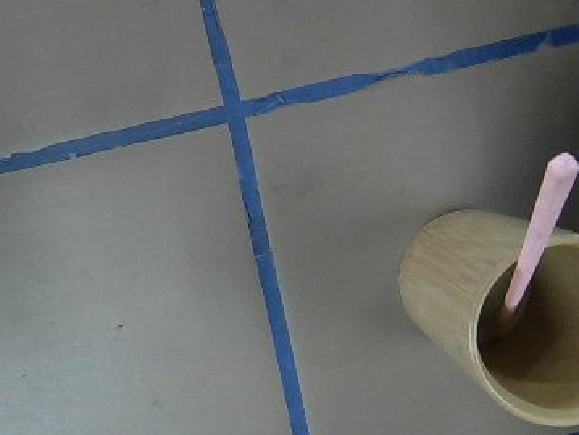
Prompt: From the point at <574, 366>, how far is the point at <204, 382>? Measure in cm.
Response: Best guess: 20.4 cm.

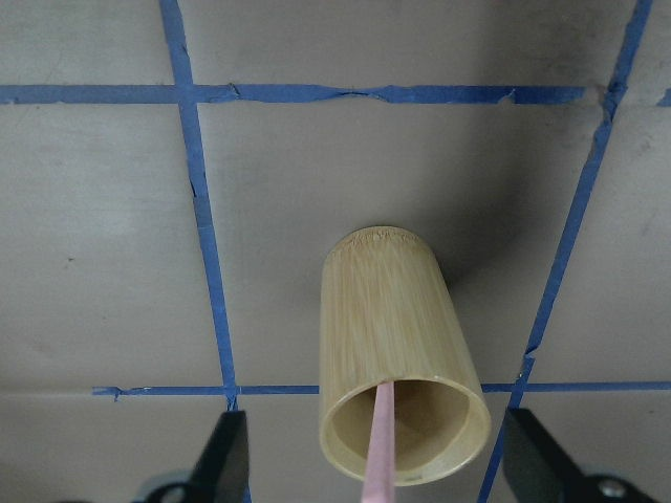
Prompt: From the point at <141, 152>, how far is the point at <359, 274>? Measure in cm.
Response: Best guess: 14.5 cm.

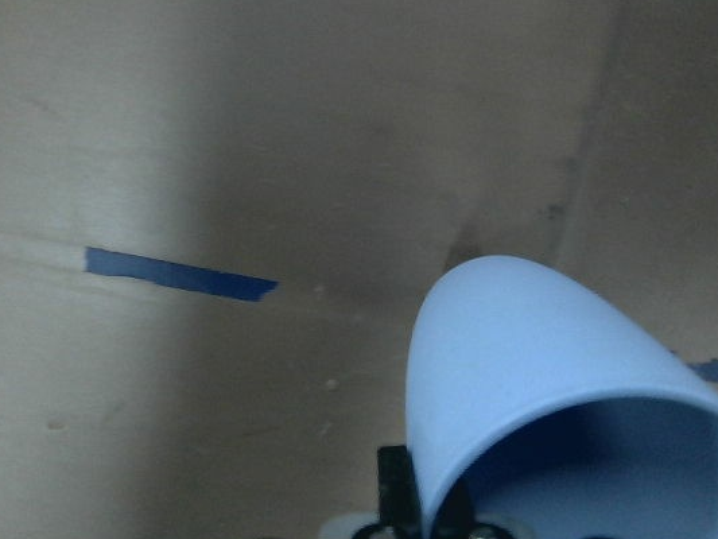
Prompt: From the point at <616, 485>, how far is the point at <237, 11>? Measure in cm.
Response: Best guess: 19.7 cm.

